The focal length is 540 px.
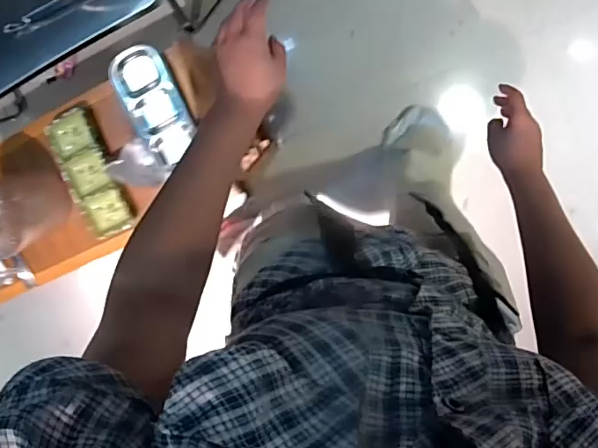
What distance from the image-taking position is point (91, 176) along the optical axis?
801mm

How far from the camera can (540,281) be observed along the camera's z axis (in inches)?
19.65

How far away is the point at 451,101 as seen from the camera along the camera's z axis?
4.458ft

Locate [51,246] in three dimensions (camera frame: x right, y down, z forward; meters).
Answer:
(-0.414, 0.051, 0.839)

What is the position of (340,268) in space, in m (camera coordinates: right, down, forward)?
(0.037, 0.039, 0.478)

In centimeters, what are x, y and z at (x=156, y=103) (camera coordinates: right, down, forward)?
(-21.6, -17.4, 77.6)

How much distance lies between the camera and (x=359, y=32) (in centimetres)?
133.6

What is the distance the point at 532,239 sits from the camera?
20.73 inches

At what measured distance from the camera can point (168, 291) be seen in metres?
0.422

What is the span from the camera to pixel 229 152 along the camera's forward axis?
1.617ft

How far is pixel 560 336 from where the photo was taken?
0.443 m

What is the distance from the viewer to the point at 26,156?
0.819 metres
